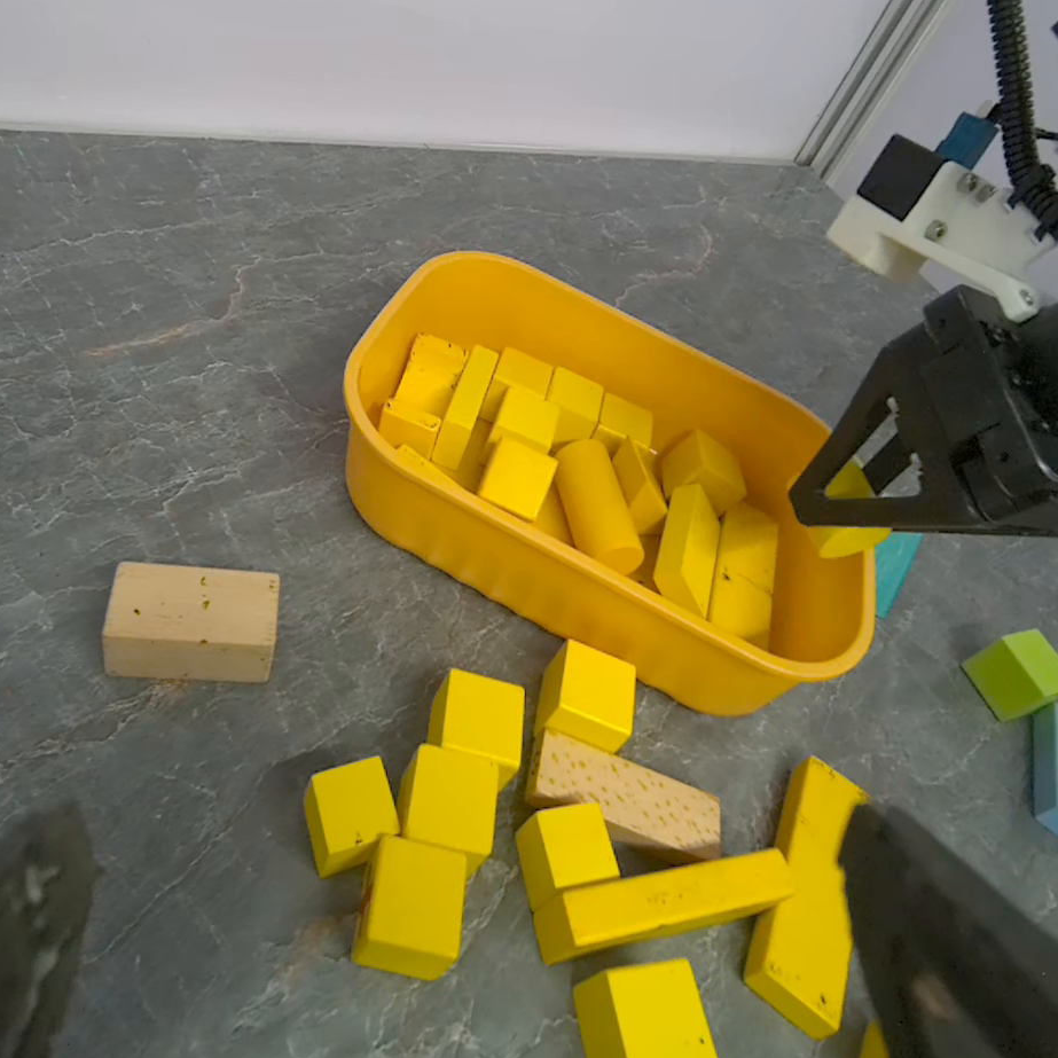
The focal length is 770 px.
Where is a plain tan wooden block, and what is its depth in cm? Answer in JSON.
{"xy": [186, 618], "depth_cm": 28.0}
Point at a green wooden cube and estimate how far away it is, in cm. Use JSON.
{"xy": [1019, 675], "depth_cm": 37.9}
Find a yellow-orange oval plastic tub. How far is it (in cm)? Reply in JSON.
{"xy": [476, 298], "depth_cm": 42.3}
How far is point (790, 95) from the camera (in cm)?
77.7
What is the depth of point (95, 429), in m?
0.359
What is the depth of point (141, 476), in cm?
34.9
